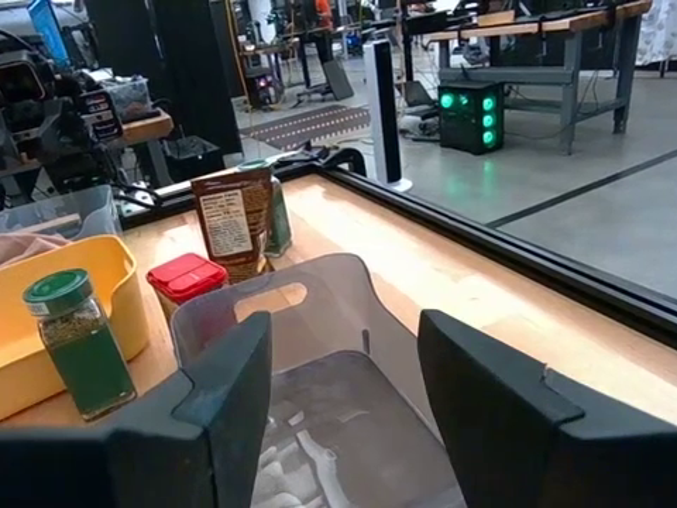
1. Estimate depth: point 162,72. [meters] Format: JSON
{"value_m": 3.219}
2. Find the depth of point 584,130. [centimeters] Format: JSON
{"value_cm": 364.8}
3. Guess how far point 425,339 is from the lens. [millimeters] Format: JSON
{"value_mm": 104}
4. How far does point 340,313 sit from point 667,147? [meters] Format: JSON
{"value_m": 3.534}
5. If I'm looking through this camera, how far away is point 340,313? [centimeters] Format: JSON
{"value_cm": 34.1}
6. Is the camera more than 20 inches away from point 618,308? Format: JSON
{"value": false}
